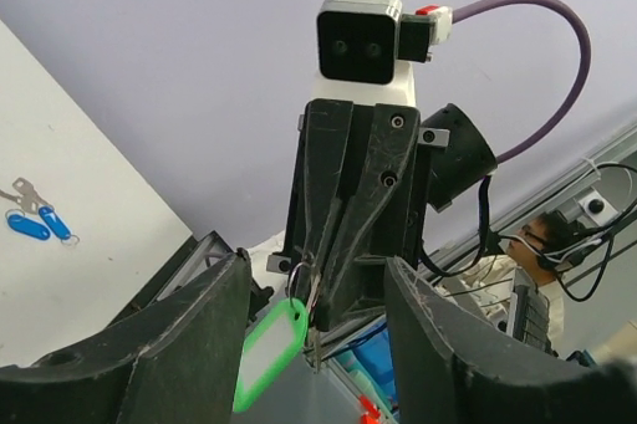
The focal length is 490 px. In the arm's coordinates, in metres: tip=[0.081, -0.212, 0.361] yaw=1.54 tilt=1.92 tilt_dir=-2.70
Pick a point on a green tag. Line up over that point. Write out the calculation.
Green tag: pixel (271, 346)
Where the gripper would land: below the image
Gap right in the image ≈ 0.018 m
Gap up in the image ≈ 0.007 m
Image right, in the arm's axes = (cos(yaw), sin(yaw)) = (cos(1.54), sin(1.54)) = (0.031, 1.000)
Image up, in the arm's axes = (-sin(yaw), cos(yaw)) = (-1.000, 0.031)
Move = gap right * image right + gap up * image up = 0.018 * (0.031, 1.000) + 0.007 * (-1.000, 0.031) = (-0.006, 0.018) m
Target = tip + move = (0.081, -0.212) + (-0.006, 0.018) = (0.075, -0.194) m
Length of the move = sqrt((-0.006)^2 + 0.018^2) = 0.019 m
Lined up before the move (within 0.02 m)? 0.019 < 0.02, so yes
